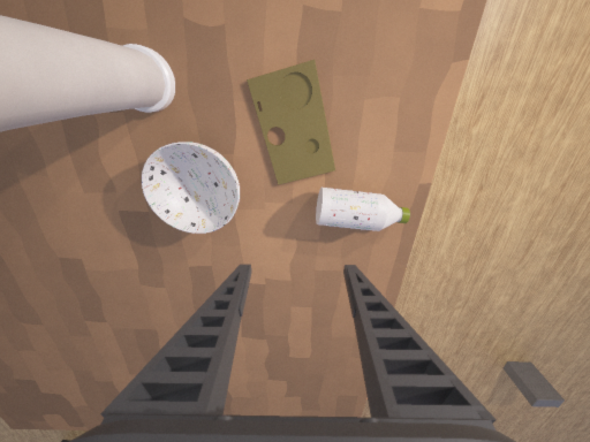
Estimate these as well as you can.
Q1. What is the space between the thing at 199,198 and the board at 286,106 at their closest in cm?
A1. 6.7

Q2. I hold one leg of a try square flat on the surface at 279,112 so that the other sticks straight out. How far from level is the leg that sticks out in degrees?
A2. 90

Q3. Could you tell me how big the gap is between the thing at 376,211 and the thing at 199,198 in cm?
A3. 13.9

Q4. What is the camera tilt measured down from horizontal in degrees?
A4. 63

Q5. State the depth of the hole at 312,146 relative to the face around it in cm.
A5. 0.5

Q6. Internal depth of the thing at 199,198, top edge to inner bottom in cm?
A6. 6.3

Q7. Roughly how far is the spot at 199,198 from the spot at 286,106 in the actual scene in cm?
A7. 23.2

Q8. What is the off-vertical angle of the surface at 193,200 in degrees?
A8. 56

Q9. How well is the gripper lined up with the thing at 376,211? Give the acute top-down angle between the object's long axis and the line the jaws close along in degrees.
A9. 7

